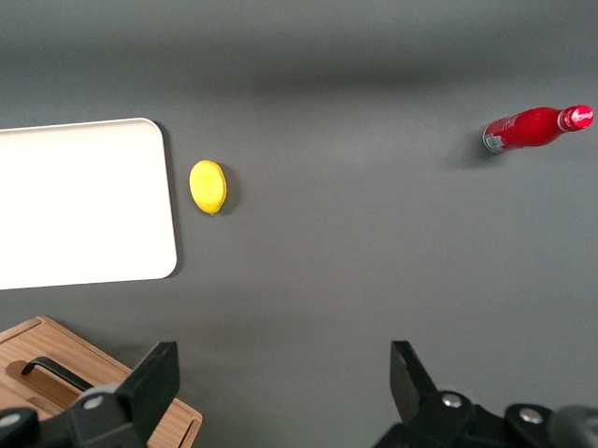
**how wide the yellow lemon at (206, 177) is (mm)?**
57 mm.

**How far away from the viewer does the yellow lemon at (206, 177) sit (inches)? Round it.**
22 in.

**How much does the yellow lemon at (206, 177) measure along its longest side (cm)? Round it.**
8 cm.

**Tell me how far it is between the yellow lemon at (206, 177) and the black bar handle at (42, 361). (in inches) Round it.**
14 in.

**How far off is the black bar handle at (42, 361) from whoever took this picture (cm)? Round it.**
51 cm.

